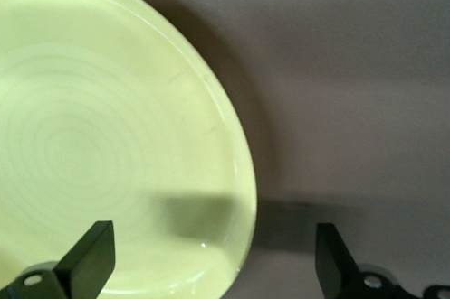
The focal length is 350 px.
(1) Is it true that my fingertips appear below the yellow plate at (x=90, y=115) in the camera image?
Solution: Yes
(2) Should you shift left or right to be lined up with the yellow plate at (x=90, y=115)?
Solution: Left
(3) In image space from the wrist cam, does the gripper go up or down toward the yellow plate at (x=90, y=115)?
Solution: Up
